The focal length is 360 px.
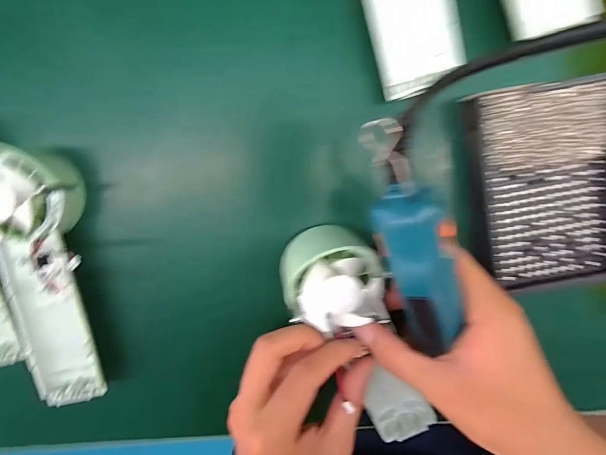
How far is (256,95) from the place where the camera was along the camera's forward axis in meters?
0.464

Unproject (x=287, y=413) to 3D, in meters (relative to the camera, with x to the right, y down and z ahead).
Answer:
(-0.010, 0.110, 0.212)

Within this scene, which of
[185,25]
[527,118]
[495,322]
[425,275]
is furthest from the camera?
[185,25]

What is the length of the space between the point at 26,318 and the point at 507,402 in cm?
30.5

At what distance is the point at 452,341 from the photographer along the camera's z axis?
0.219 m

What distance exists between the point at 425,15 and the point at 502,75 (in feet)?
0.312

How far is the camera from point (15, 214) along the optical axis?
202 mm

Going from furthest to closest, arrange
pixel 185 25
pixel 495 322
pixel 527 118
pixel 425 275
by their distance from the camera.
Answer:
1. pixel 185 25
2. pixel 527 118
3. pixel 495 322
4. pixel 425 275

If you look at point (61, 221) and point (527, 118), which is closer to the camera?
point (61, 221)

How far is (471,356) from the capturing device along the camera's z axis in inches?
8.55

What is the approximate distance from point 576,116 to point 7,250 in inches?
14.99

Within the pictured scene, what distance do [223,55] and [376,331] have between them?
362 millimetres

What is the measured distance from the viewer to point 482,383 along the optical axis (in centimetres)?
21.6

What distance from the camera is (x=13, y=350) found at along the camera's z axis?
9.38 inches

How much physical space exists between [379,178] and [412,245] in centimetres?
4.0

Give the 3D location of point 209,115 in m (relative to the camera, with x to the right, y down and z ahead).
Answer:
(-0.115, -0.137, 0.428)

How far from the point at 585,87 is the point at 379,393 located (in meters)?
0.256

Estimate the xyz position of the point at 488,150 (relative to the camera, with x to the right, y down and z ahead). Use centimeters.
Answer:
(12.2, -5.2, 25.3)

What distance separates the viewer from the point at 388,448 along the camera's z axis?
34.1cm

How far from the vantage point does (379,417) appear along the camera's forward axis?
289 mm

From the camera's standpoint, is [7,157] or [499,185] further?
[499,185]

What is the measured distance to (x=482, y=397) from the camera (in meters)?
0.216
